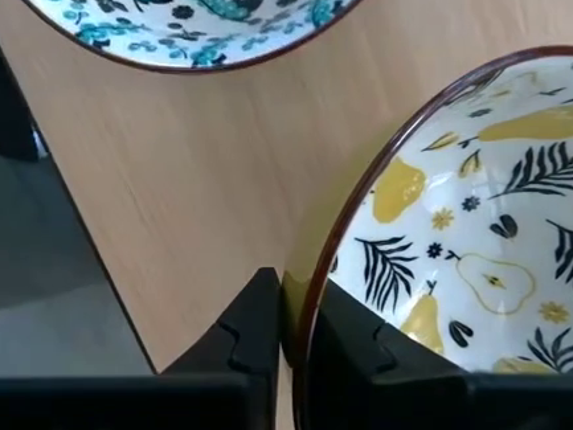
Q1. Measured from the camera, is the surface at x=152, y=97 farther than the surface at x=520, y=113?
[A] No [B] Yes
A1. B

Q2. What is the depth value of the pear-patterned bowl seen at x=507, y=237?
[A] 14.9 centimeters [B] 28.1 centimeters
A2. A

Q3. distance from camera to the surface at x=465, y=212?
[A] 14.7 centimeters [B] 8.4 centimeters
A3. A

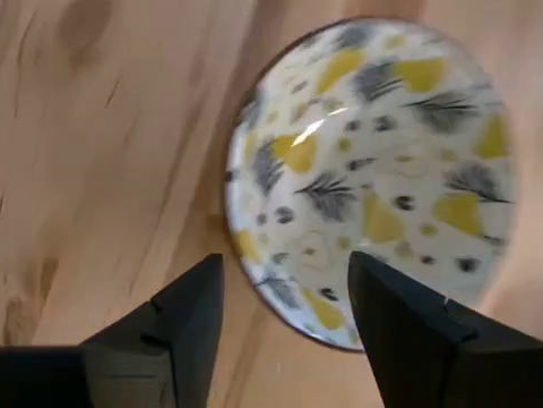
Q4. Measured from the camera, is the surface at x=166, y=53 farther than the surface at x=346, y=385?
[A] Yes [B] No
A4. B

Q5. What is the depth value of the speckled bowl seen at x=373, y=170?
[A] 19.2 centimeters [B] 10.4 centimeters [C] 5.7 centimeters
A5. A

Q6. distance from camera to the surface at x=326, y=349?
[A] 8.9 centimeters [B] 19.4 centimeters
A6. B

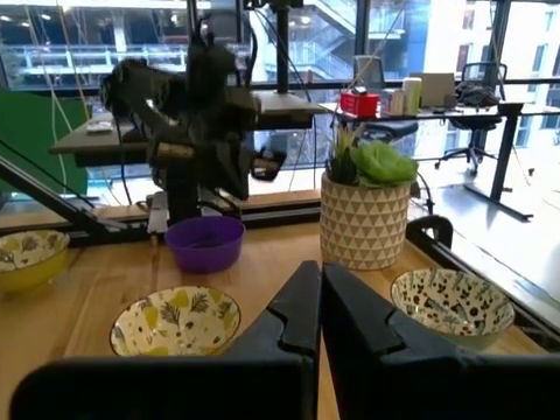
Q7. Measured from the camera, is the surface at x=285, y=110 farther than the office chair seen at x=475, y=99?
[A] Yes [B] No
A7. B

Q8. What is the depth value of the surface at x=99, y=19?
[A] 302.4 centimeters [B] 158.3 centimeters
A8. A

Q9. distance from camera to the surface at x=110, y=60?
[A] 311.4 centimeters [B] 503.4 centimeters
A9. A

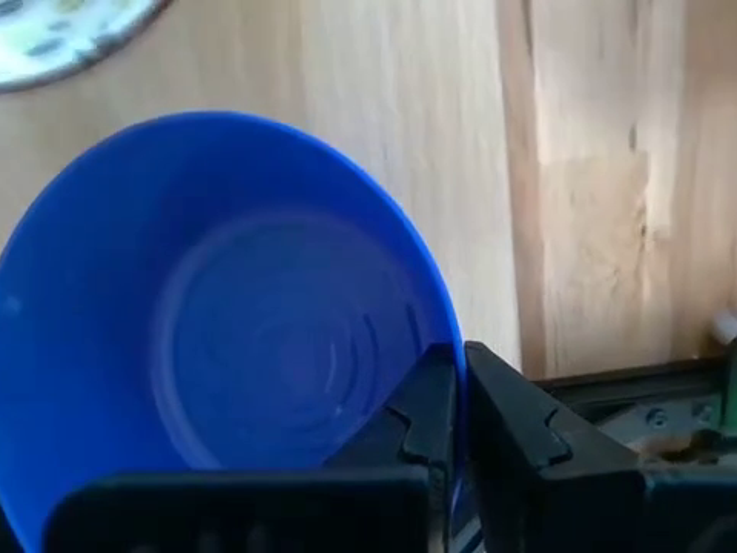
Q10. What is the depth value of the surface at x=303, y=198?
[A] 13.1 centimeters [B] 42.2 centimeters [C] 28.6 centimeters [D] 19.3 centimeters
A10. A

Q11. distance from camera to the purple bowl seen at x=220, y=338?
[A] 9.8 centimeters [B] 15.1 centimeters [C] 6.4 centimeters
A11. B

